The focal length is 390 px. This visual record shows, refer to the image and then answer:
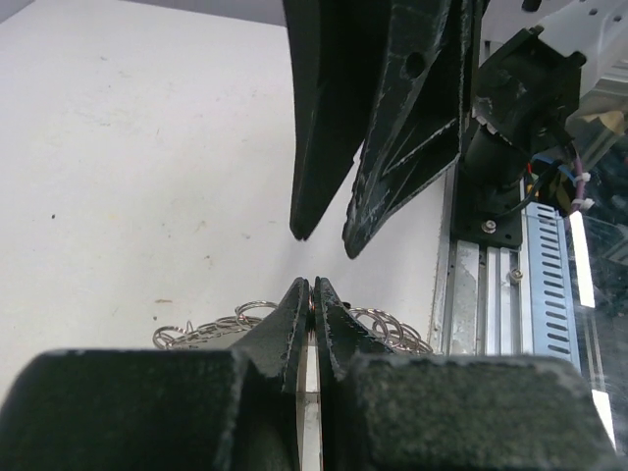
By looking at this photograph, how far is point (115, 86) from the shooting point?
1.688 ft

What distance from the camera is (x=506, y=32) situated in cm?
59.6

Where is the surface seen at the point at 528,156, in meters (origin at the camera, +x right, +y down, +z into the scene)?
(0.212, -0.082, 0.379)

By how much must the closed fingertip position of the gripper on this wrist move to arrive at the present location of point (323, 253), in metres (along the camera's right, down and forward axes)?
(0.008, -0.004, 0.226)

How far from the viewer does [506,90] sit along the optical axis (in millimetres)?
329

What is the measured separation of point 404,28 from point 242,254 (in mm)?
269

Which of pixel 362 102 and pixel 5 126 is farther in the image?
pixel 5 126

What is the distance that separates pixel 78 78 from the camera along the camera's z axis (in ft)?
1.717

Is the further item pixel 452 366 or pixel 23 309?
pixel 23 309

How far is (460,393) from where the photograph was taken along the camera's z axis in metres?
0.032

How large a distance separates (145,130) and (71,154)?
0.087 meters

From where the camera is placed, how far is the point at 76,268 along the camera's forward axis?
1.173 feet

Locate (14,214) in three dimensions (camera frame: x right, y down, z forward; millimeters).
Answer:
(-308, -26, 390)

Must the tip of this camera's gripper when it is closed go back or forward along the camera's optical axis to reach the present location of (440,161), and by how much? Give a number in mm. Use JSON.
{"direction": "forward", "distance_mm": 41}

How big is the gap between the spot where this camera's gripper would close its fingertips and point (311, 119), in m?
0.074

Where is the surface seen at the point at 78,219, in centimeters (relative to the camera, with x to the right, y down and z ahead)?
(-24.1, -2.0, 38.9)

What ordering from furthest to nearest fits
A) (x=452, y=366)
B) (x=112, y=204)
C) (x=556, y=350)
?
(x=112, y=204)
(x=556, y=350)
(x=452, y=366)

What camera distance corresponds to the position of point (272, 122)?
482 millimetres

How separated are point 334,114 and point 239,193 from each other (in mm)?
253

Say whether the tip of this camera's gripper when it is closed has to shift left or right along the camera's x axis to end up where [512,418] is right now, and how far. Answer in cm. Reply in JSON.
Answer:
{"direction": "right", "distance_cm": 1.6}

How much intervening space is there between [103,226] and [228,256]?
0.134 metres

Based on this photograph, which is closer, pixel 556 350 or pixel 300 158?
pixel 300 158

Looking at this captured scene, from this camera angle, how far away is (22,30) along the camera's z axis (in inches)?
23.12

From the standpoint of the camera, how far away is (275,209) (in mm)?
404

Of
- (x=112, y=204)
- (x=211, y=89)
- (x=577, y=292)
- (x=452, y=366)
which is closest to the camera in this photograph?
(x=452, y=366)

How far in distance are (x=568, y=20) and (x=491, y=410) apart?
398 millimetres

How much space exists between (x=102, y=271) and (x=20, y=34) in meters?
0.478
